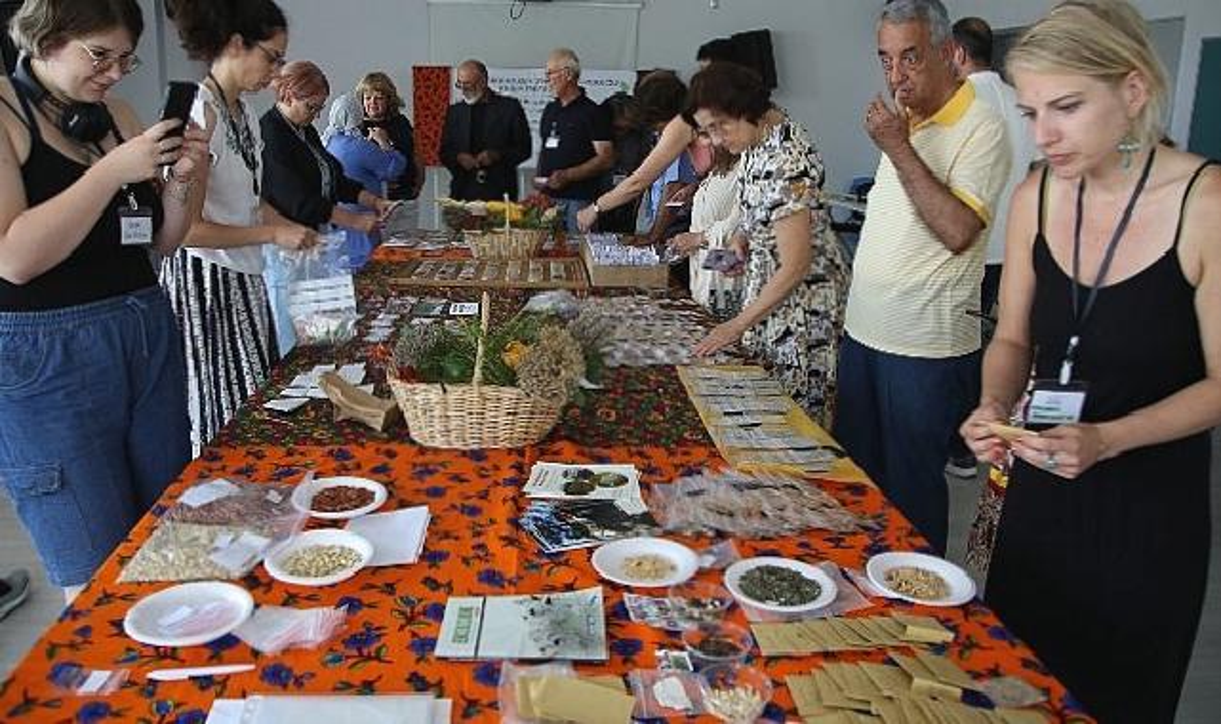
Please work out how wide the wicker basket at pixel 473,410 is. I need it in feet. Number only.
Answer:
0.9
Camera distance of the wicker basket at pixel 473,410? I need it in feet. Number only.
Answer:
8.1
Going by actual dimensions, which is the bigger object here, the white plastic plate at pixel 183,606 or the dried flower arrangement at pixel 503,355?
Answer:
dried flower arrangement
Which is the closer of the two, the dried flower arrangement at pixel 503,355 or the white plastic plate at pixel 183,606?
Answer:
white plastic plate
